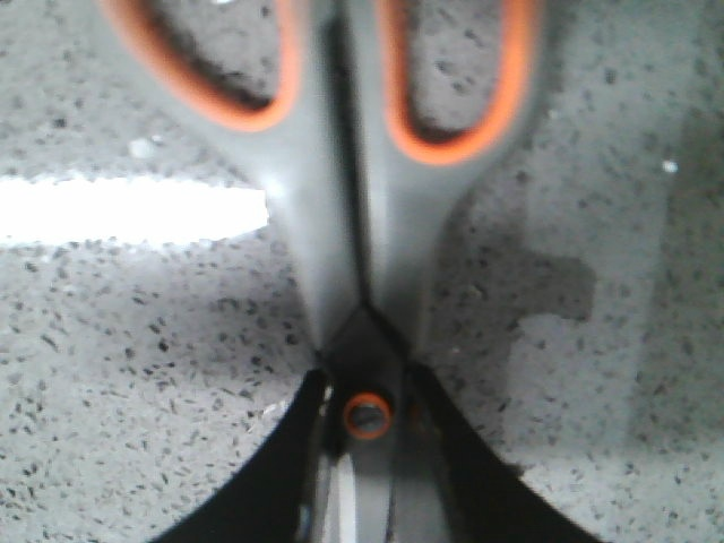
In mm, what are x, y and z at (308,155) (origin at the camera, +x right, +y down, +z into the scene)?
(-10, -18, 94)

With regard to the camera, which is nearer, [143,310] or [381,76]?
[381,76]

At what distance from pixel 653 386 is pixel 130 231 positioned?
0.113 meters

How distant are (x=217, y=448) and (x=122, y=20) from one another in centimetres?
8.8

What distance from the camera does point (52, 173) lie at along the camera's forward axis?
0.106 meters

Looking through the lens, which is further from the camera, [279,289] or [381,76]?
[279,289]

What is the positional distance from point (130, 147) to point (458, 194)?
0.061 m

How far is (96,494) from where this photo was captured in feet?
0.420

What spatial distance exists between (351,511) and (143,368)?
5.4 cm

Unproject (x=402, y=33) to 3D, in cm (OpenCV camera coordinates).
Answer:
(0.6, -3.8, 9.2)

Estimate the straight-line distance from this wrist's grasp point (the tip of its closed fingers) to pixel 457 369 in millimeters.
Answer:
21

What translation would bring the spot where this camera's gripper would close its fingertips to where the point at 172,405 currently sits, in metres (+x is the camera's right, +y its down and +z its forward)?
(-0.043, 0.000, 0.004)

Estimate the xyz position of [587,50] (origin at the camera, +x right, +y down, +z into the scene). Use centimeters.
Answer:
(3.9, -3.7, 9.9)

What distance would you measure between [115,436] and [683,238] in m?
0.126

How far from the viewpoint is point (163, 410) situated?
4.78 inches

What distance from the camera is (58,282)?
0.112m

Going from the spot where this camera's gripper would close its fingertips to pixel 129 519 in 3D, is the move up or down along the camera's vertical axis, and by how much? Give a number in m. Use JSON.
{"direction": "down", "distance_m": 0.029}

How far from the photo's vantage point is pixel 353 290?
4.12 inches

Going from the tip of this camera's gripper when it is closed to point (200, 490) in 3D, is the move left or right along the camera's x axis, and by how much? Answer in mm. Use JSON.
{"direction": "left", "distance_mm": 39}

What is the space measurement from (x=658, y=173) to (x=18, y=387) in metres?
0.138

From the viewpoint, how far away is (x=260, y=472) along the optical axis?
80mm

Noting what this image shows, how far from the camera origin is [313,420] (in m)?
0.094

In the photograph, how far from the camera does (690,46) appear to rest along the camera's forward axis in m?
0.099

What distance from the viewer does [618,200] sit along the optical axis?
0.107 meters
